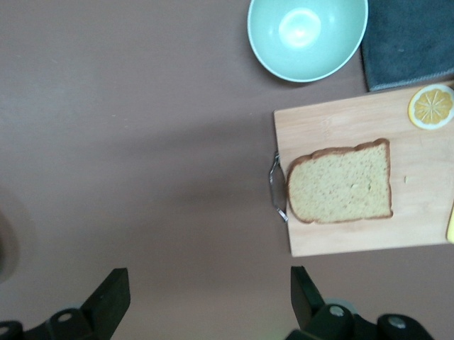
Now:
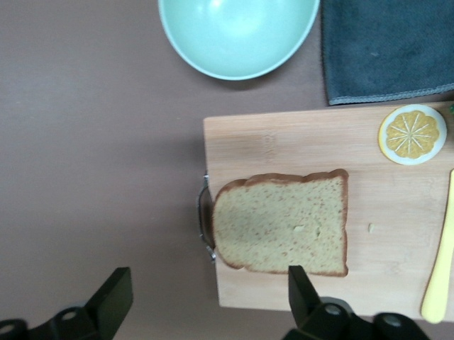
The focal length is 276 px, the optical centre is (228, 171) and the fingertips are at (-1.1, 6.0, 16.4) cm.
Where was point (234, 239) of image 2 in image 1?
[306, 200]
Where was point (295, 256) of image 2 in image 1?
[353, 207]
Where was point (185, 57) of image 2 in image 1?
[263, 62]
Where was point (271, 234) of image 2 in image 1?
[334, 193]
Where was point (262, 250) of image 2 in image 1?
[327, 206]
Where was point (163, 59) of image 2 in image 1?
[236, 68]
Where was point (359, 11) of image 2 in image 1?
[388, 20]
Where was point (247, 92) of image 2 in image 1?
[304, 88]
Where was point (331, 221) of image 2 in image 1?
[378, 177]
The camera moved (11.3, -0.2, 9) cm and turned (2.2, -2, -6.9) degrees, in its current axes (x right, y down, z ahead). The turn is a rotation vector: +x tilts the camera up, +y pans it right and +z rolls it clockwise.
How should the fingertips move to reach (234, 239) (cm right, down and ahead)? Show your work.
Same point in image 1: (306, 200)
Lens distortion: small
With the camera's turn undone = (306, 200) rotated by (-2.2, 2, 6.9) degrees = (312, 221)
Shift in x = 312 - 234 = 78 px
Pixels from centre = 312 - 228 = 84 px
Depth = (focal length * move right - pixels from centre * move ahead) / shift = (276 * 11.3 - 84 * 9) / 78 = (3118.8 - 756) / 78 = 2362.8 / 78 = 30.3 cm
Right of the camera = (x - centre x) * depth / focal length = (234 - 228) * 30.3 / 276 = 0.7 cm
Down from the camera = (y - centre y) * depth / focal length = (239 - 171) * 30.3 / 276 = 7.5 cm
Offset = (right, down, depth) - fingertips = (0.7, 7.5, 30.3) - (-1.1, 6.0, 16.4) = (1.8, 1.5, 13.9) cm
If I closed now, would that point be between the fingertips? no
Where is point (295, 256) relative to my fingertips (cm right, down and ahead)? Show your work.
Same point in image 1: (353, 207)
Lens distortion: small
With the camera's turn undone = (353, 207) rotated by (-2.2, 2, 6.9) degrees = (360, 234)
Shift in x = 360 - 295 = 65 px
Pixels from centre = 360 - 228 = 132 px
Depth = (focal length * move right - pixels from centre * move ahead) / shift = (276 * 11.3 - 132 * 9) / 65 = (3118.8 - 1188) / 65 = 1930.8 / 65 = 29.7 cm
Right of the camera = (x - centre x) * depth / focal length = (295 - 228) * 29.7 / 276 = 7.2 cm
Down from the camera = (y - centre y) * depth / focal length = (256 - 171) * 29.7 / 276 = 9.1 cm
Offset = (right, down, depth) - fingertips = (7.2, 9.1, 29.7) - (-1.1, 6.0, 16.4) = (8.3, 3.1, 13.3) cm
If I closed now, would that point be between the fingertips? no
